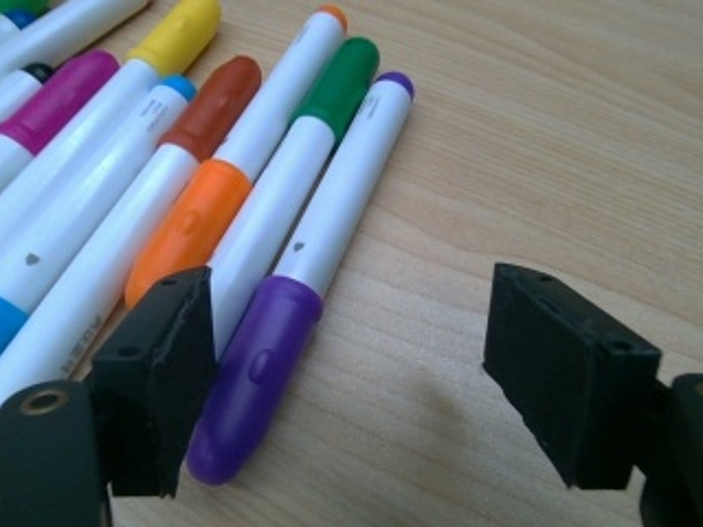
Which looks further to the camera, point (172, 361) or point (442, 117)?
point (442, 117)

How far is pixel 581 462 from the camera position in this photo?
72 mm

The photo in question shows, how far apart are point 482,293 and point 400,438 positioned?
1.84 inches

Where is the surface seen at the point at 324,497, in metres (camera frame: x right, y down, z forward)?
(-0.006, 0.052, 0.106)

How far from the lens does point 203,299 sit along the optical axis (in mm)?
78

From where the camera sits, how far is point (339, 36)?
16.8 centimetres

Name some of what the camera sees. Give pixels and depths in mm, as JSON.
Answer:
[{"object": "purple marker", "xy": [308, 290], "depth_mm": 113}]

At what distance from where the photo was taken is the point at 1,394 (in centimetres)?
9.4

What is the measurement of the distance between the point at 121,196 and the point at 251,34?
9.6 centimetres

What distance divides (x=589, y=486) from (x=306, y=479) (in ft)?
0.194

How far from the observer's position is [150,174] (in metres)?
0.127

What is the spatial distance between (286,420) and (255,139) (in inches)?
3.12

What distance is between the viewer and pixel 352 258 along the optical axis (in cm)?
13.8

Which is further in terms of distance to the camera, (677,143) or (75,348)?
(677,143)

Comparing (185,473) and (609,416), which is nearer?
(609,416)

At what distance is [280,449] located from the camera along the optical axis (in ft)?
0.361

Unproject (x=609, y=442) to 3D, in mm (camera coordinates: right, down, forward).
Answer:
(36, 25, 71)

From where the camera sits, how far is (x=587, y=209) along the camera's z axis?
0.155 metres
